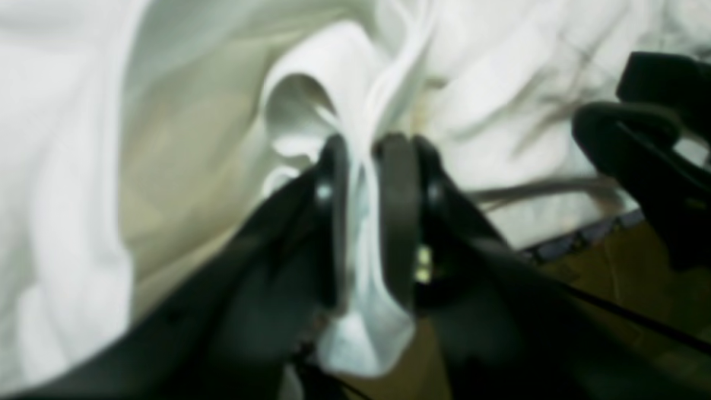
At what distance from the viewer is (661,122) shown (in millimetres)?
173

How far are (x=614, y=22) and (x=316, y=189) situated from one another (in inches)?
7.76

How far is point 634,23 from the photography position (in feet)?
0.693

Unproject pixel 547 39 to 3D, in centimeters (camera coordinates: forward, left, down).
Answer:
(17.7, -8.5, -7.1)

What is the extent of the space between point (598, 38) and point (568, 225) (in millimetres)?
109

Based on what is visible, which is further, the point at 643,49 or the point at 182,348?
the point at 643,49

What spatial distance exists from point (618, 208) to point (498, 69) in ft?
0.512

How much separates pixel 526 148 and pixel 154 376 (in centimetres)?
18.0

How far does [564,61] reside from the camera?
0.601 feet

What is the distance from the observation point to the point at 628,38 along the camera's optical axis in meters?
0.210

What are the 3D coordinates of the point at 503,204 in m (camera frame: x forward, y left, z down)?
(0.220, -0.080, 0.003)

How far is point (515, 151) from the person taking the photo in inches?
7.40

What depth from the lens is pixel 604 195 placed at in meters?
0.250

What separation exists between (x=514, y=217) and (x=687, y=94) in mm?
103

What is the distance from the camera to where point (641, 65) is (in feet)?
0.654

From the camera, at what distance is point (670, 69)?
0.195m

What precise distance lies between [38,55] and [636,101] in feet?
0.840

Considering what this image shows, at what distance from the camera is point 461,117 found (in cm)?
16.9

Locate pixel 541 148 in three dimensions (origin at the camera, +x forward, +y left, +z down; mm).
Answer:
(195, -90, -25)
